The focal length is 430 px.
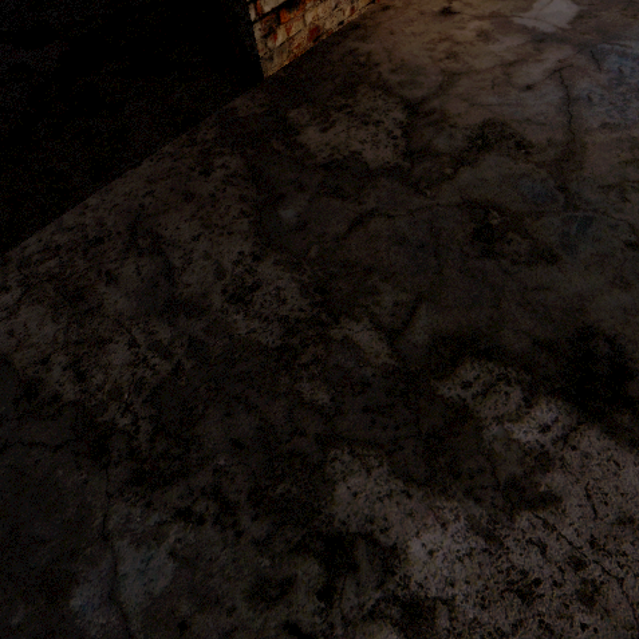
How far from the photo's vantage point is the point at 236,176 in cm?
214

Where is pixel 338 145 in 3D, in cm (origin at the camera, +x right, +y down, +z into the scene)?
(9, -89, 217)

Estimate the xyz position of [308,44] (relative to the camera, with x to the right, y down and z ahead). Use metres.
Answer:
(-0.08, -1.75, 2.68)

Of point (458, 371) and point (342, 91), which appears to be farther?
point (342, 91)

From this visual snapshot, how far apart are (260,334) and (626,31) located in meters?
2.62

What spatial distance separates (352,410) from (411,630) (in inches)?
23.7

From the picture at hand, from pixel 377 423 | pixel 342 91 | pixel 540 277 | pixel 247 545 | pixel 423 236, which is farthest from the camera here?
pixel 342 91

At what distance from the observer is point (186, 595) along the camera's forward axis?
4.02 ft

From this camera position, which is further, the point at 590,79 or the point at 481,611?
the point at 590,79

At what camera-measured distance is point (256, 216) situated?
1.98 meters

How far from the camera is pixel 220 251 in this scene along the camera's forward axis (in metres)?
1.89

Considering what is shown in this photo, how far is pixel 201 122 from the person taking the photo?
2.42m

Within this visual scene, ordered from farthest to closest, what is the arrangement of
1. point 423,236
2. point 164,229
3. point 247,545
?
point 164,229, point 423,236, point 247,545

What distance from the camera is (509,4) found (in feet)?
8.79

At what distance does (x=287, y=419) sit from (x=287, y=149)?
1.44 metres

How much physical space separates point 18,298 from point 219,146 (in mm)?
1243

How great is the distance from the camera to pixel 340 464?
1367mm

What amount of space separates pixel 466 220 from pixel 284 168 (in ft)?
3.01

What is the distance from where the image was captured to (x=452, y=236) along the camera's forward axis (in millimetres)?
1787

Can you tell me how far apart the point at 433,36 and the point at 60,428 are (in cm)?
287

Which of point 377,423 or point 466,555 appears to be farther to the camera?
point 377,423

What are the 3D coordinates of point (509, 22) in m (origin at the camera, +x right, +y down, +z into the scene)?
(1.13, -1.78, 2.58)

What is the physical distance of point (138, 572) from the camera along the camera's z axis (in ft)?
4.16
